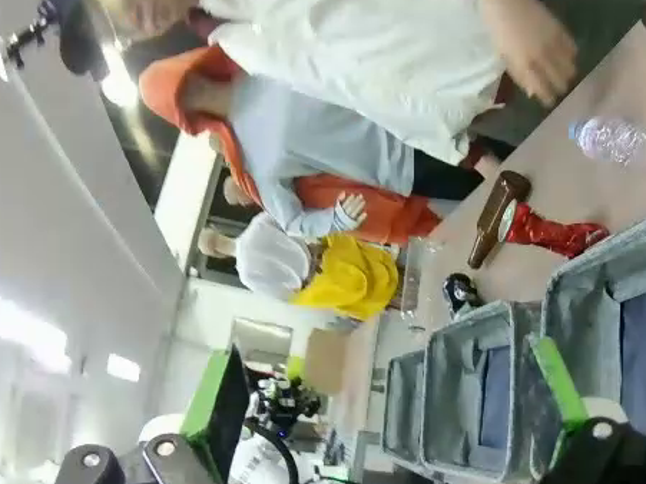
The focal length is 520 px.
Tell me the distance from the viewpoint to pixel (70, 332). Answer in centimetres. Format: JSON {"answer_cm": 312.3}
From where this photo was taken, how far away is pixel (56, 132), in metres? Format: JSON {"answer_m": 2.644}
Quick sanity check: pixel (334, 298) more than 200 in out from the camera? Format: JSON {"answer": false}
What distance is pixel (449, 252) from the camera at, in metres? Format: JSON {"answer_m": 1.159}
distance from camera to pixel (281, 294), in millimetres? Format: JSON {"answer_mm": 2666}
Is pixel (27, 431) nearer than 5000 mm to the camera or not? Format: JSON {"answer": true}
